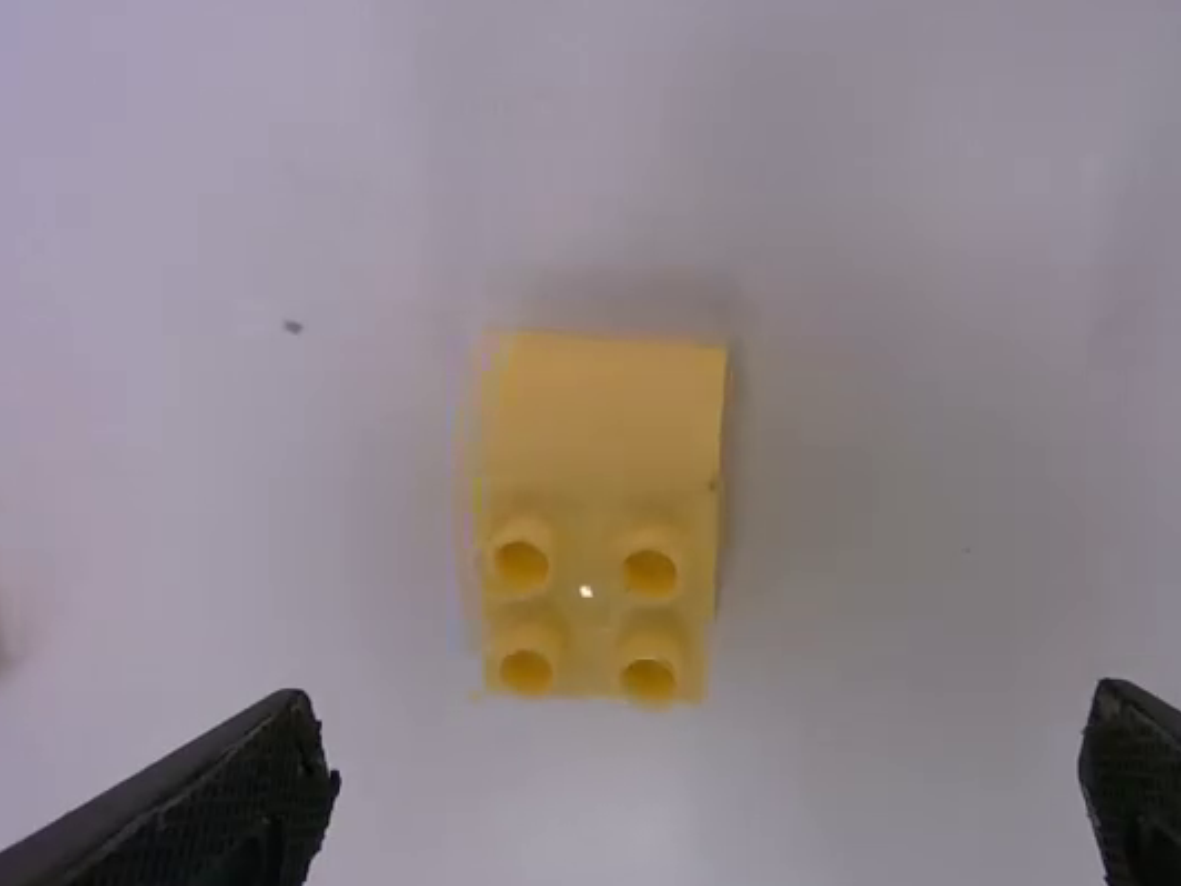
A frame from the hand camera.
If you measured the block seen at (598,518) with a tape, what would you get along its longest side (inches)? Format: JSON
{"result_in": 1.9}
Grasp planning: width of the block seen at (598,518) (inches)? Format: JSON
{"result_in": 1.3}
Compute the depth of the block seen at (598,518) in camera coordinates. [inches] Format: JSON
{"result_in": 4.3}
